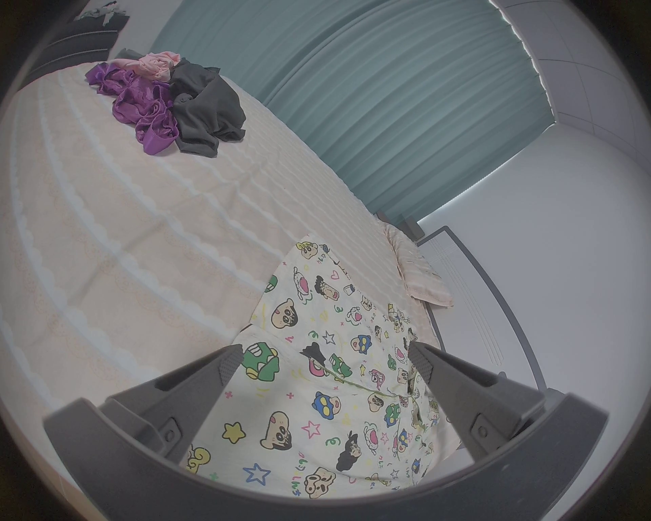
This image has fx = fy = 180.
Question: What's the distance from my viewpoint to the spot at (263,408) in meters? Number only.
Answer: 0.147

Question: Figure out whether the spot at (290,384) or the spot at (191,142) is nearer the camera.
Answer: spot at (290,384)

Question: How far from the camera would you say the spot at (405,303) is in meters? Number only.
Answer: 0.708

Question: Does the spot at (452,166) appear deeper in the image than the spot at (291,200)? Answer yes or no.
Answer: yes

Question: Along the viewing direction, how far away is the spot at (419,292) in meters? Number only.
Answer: 0.883

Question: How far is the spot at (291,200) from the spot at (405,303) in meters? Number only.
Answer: 0.616

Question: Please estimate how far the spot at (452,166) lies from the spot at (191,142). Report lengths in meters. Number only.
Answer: 1.869

